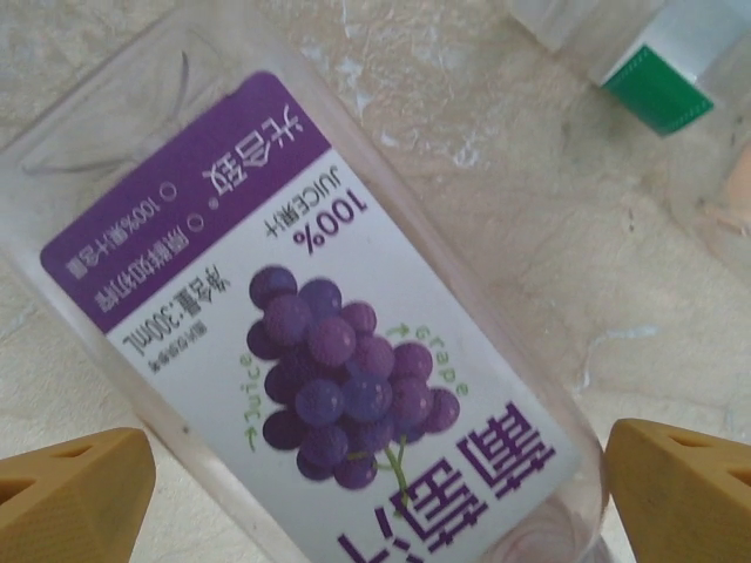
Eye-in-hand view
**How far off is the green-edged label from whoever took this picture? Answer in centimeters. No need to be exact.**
9 centimeters.

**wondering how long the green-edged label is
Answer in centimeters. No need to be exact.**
2 centimeters.

